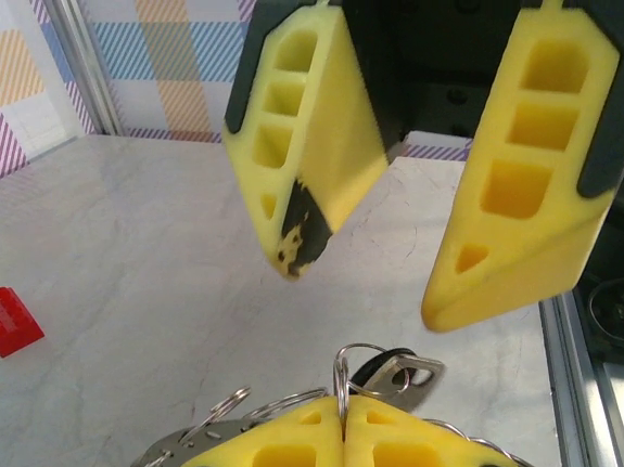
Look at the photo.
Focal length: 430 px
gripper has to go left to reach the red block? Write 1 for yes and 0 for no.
1
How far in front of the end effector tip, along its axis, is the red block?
8.3 inches
